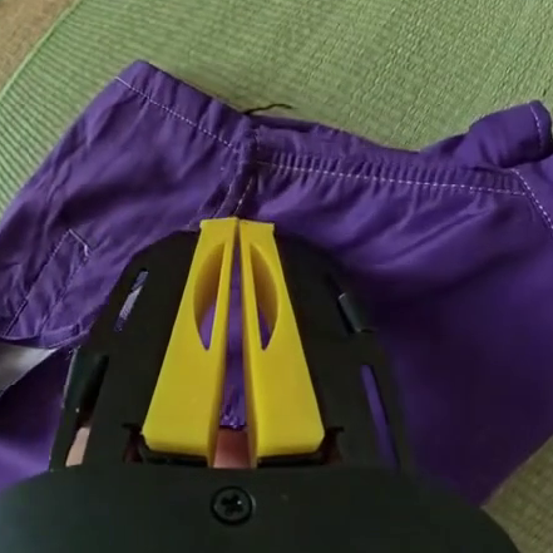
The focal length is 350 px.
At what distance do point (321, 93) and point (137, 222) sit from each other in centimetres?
14.5

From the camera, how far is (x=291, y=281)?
9.7 cm

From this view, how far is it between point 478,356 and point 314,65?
7.89 inches

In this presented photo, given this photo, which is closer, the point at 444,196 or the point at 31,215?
the point at 444,196

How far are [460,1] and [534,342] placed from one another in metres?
0.234

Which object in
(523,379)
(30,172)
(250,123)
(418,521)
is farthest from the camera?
(30,172)

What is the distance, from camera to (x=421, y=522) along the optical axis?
0.157 ft

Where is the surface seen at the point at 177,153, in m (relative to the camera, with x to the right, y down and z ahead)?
(-0.061, -0.076, 0.206)

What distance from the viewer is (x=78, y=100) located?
0.257 meters

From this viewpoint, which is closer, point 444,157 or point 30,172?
point 444,157

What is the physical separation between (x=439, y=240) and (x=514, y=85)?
0.131 meters

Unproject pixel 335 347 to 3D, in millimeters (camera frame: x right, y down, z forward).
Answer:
(14, 17, 82)

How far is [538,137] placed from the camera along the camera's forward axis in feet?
0.488

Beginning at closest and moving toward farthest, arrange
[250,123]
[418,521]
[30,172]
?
[418,521]
[250,123]
[30,172]

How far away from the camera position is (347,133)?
18.8cm

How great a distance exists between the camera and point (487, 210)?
0.509ft

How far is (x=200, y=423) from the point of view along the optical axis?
0.065 m

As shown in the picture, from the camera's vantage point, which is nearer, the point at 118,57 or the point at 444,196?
the point at 444,196

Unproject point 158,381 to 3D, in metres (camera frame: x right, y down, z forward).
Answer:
(-0.024, 0.022, 0.070)

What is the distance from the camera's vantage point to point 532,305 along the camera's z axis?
0.490 ft

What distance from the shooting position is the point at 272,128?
7.66 inches

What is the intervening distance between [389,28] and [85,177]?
0.239m

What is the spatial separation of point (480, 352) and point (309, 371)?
12.0 centimetres
